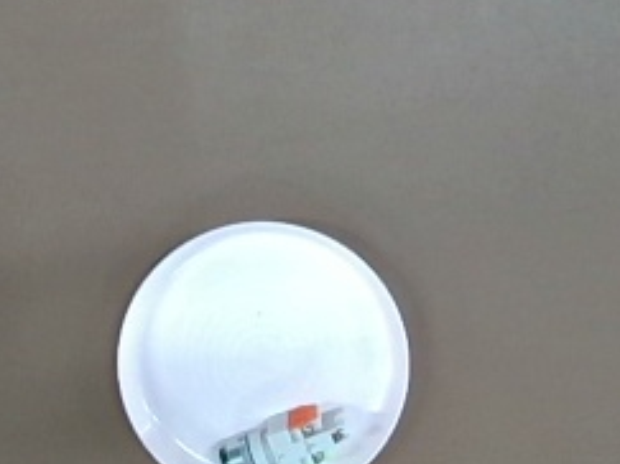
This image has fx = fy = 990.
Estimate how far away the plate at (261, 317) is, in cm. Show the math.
Real span ≈ 18.5 cm
Edge pixels: (118, 364), (409, 364)
Span in the image = 409 - 118 = 291 px
Distance from the camera = focal length * real span / span in the image = 990 * 18.5 / 291 = 62.9 cm
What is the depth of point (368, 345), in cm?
63.4
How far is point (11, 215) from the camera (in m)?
0.640
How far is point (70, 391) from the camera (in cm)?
65.0
